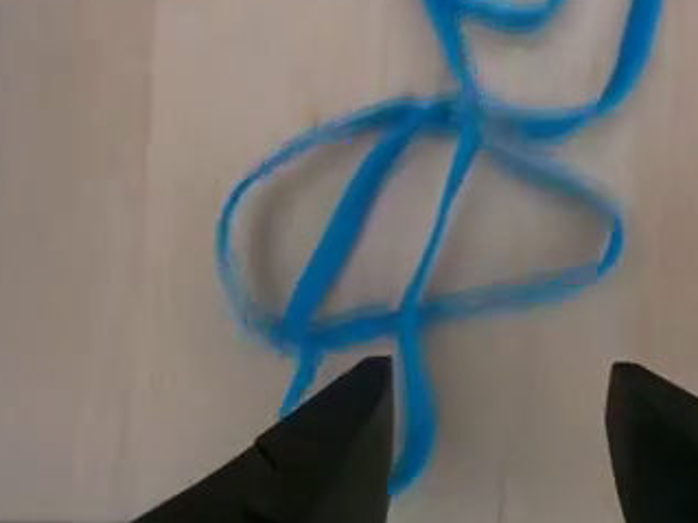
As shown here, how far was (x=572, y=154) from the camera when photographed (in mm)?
128

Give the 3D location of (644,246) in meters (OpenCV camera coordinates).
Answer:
(0.054, -0.003, 0.125)

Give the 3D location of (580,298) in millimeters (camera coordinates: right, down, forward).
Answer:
(43, 7, 129)

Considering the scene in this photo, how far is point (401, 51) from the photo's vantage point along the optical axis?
0.14m

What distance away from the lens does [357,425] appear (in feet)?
0.27

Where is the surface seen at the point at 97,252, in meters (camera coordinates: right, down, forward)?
(-0.051, -0.002, 0.152)

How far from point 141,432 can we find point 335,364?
43mm

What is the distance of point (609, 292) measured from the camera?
127 mm

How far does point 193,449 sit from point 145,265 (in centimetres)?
3.9

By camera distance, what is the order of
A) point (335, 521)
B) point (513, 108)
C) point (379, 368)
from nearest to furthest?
point (335, 521)
point (379, 368)
point (513, 108)

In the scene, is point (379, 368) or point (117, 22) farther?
point (117, 22)

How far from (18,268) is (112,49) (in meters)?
0.05

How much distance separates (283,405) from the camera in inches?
5.64

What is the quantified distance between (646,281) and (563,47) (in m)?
0.05

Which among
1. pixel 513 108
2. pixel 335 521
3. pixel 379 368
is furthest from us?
pixel 513 108

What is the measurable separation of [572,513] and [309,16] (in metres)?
0.11

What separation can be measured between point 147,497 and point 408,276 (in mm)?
70

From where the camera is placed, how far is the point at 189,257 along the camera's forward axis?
0.15 m

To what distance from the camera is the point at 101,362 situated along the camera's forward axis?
0.15 meters

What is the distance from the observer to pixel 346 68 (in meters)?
0.14

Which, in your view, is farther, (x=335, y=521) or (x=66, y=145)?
(x=66, y=145)

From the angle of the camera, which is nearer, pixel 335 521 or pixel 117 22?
pixel 335 521

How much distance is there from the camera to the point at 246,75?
145mm
